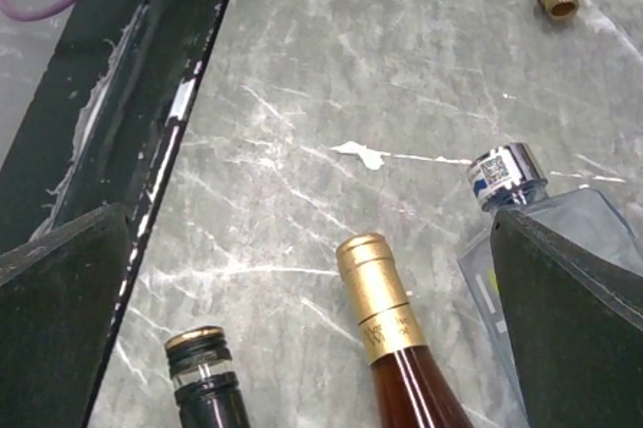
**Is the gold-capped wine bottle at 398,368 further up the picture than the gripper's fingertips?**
no

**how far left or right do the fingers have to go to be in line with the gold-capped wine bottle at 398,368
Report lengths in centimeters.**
right: 3.7

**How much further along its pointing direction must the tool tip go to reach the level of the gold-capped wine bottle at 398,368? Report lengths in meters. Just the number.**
0.025

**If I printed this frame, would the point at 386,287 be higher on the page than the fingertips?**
no

